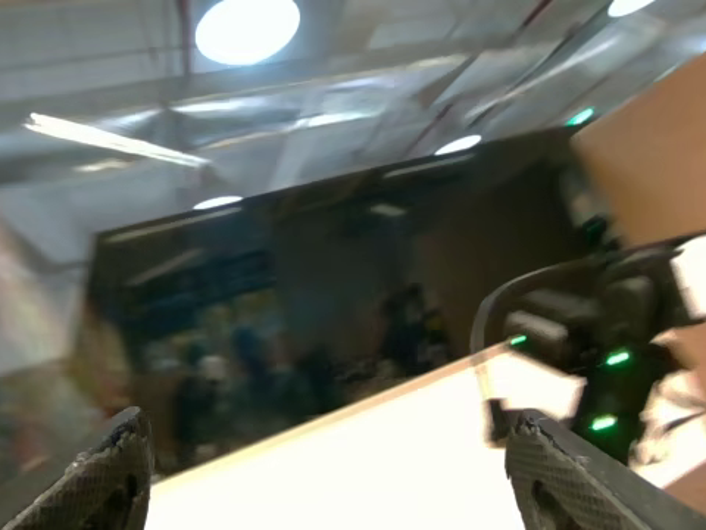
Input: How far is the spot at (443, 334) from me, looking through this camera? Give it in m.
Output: Somewhere near 0.988 metres.
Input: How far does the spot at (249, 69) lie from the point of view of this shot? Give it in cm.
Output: 242.2 centimetres or so.
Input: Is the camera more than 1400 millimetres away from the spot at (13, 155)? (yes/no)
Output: Yes
